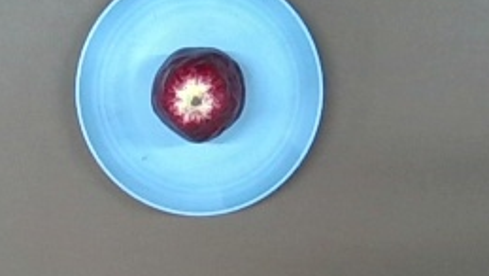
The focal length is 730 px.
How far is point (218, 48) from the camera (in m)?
0.599
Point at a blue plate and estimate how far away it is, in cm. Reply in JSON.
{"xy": [193, 4], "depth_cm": 59.3}
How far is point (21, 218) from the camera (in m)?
0.643
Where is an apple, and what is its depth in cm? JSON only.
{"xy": [199, 95], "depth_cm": 53.0}
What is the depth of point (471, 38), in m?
0.596
